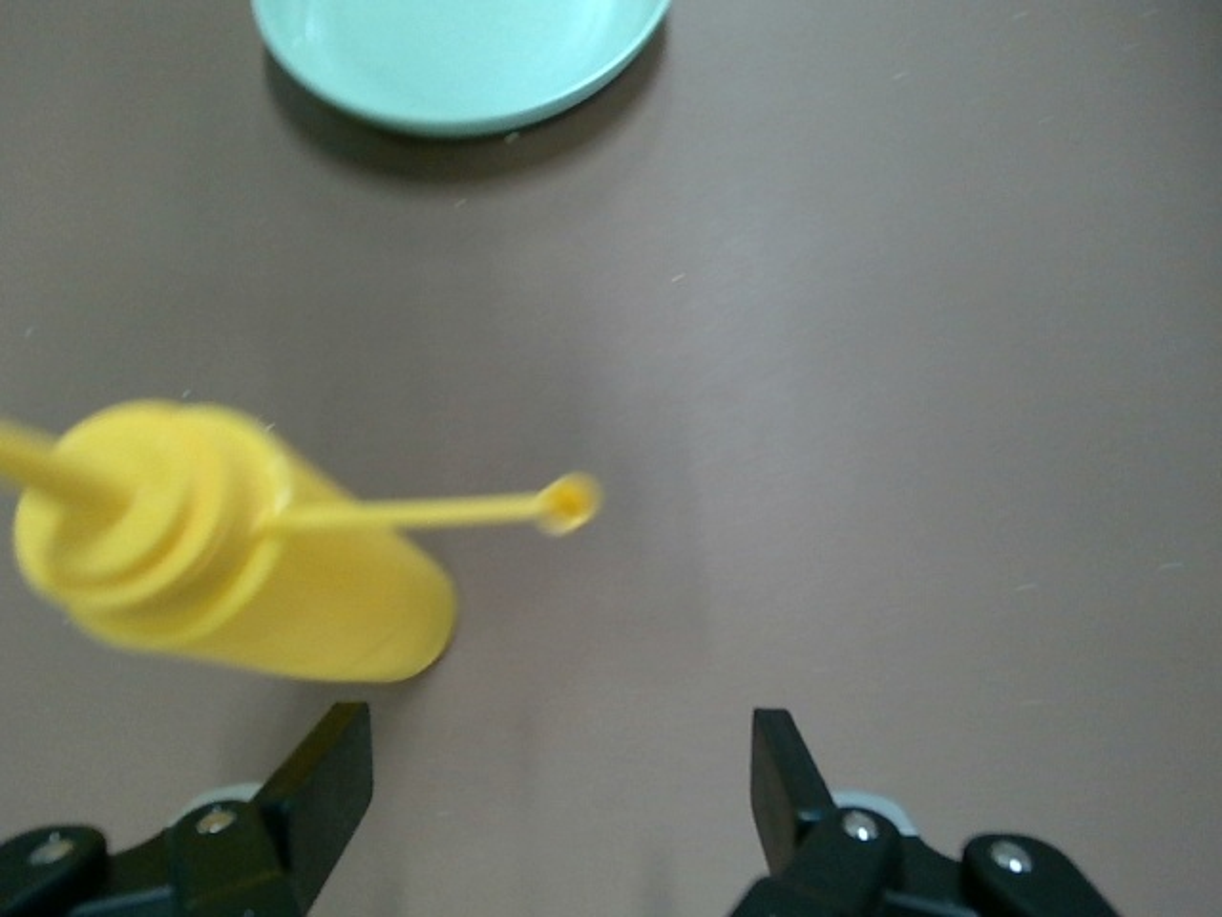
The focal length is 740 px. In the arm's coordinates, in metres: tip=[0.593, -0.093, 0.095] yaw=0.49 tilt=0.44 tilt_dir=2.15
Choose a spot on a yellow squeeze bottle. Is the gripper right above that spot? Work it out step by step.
Yellow squeeze bottle: pixel (184, 535)
Where the gripper would land: (595, 723)
Gap right in the image: about -0.061 m
Gap up in the image: about 0.034 m
Image right, in the arm's axes = (cos(yaw), sin(yaw)) = (cos(0.49), sin(0.49)) = (0.882, 0.471)
Image up, in the arm's axes = (-sin(yaw), cos(yaw)) = (-0.471, 0.882)
Move = gap right * image right + gap up * image up = -0.061 * (0.882, 0.471) + 0.034 * (-0.471, 0.882) = (-0.070, 0.001) m
Goal = tip + move = (0.593, -0.093) + (-0.070, 0.001) = (0.523, -0.092) m
Length of the move = sqrt((-0.070)^2 + 0.001^2) = 0.070 m
Lined up (within 0.02 m)? 0.070 >= 0.02, so no
